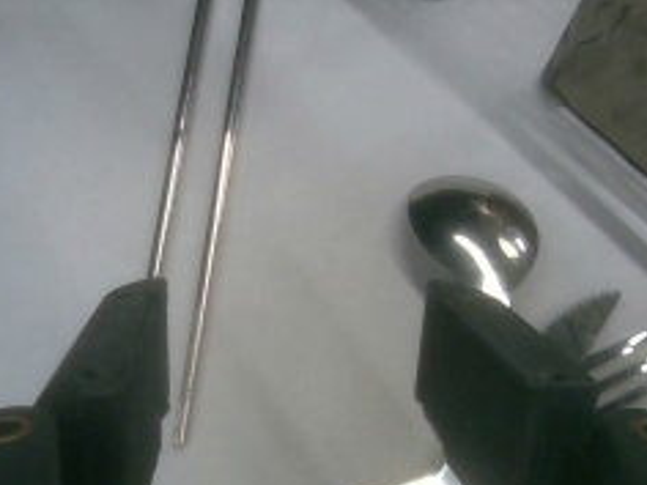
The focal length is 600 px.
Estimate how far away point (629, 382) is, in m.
0.166
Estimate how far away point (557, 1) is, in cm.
22.7
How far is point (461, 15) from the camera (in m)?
0.227
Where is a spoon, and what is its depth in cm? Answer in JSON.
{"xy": [472, 226], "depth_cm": 18.1}
